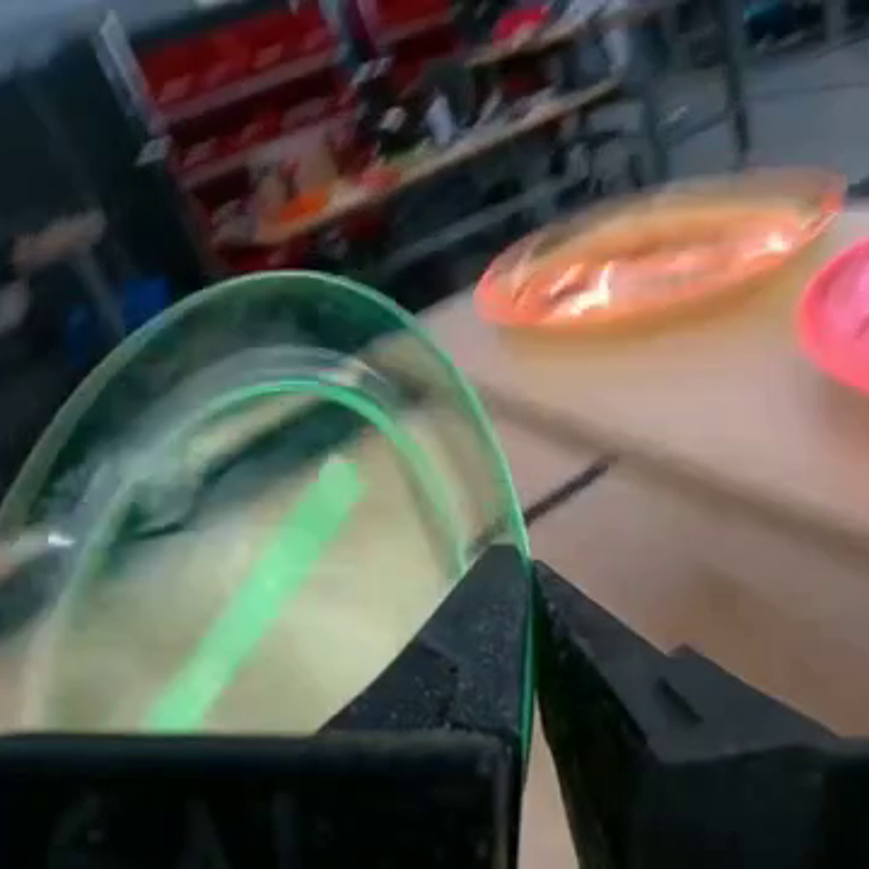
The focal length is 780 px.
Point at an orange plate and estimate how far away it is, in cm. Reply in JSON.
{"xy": [667, 249], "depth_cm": 35.4}
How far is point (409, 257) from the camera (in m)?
2.974
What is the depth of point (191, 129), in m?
3.872
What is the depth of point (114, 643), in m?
0.172
